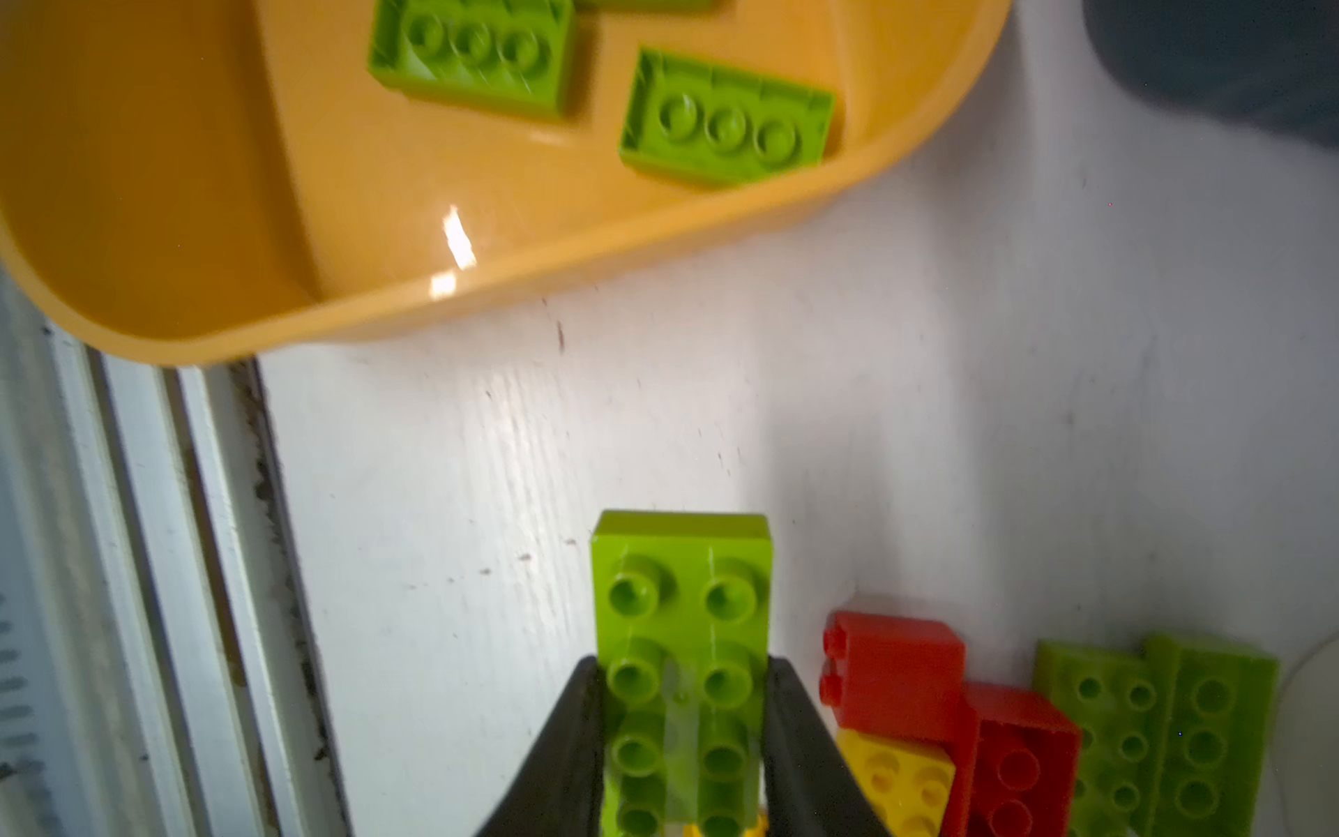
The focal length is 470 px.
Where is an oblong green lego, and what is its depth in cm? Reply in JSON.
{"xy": [718, 123], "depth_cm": 15.3}
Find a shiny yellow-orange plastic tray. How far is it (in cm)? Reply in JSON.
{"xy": [239, 204], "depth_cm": 16.7}
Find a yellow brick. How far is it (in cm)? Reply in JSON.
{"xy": [904, 774], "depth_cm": 15.3}
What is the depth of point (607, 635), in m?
0.083
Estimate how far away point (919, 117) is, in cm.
9.8
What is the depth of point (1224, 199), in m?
0.157
